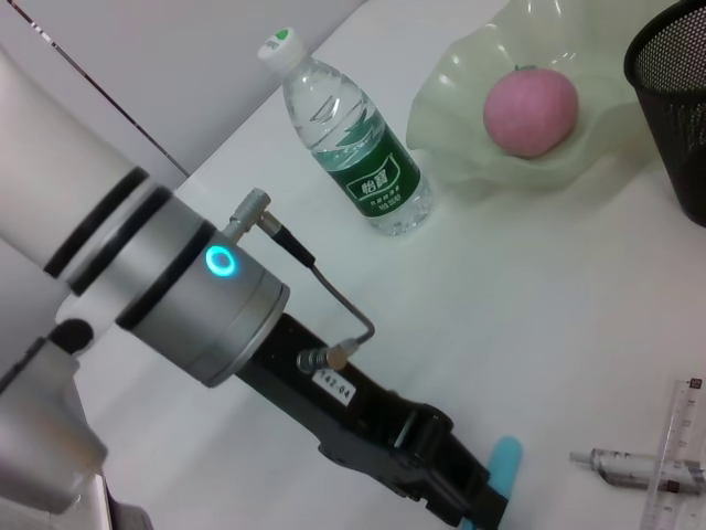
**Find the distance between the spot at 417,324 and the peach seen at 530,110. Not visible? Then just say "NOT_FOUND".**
about 16.9 centimetres

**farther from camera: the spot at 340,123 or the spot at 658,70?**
the spot at 340,123

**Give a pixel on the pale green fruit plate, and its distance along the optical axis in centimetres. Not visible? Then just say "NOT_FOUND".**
463,133, 54.6 centimetres

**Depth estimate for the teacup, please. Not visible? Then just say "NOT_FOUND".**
NOT_FOUND

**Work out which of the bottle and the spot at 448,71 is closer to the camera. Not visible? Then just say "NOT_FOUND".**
the bottle

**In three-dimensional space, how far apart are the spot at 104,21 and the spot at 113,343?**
about 39.8 centimetres

